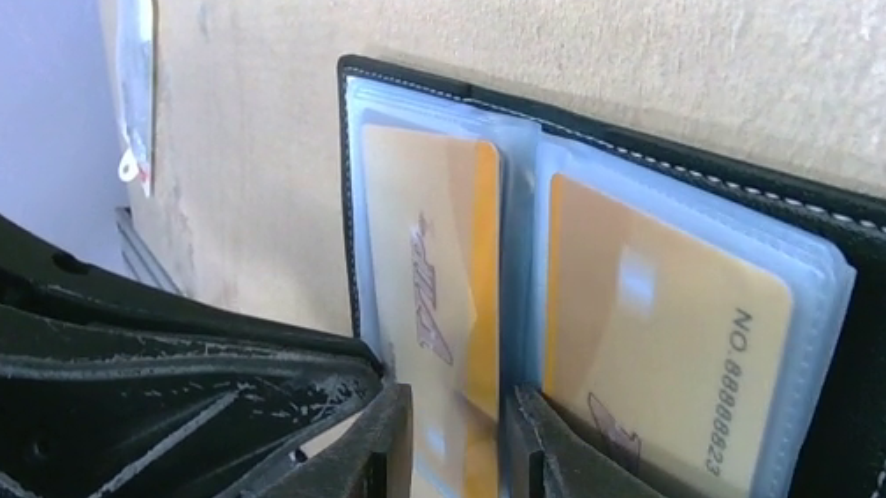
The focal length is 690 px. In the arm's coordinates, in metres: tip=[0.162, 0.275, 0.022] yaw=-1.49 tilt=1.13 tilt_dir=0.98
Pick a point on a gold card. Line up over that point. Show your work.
Gold card: at (431, 183)
Spot straight below the gripper: (471, 394)
Gap right in the image ≈ -0.011 m
Gap up in the image ≈ 0.044 m
Image right, in the arm's axes = (cos(yaw), sin(yaw)) = (cos(-1.49), sin(-1.49)) = (0.081, -0.997)
Image up, in the arm's axes = (-sin(yaw), cos(yaw)) = (0.997, 0.081)
Move = gap right × image right + gap up × image up = -0.011 × (0.081, -0.997) + 0.044 × (0.997, 0.081) = (0.043, 0.015) m
New position = tip + move = (0.162, 0.275) + (0.043, 0.015) = (0.205, 0.290) m
Length of the move = √(0.043² + 0.015²) = 0.046 m
Lined up before the move (within 0.02 m)? 0.046 ≥ 0.02, so no
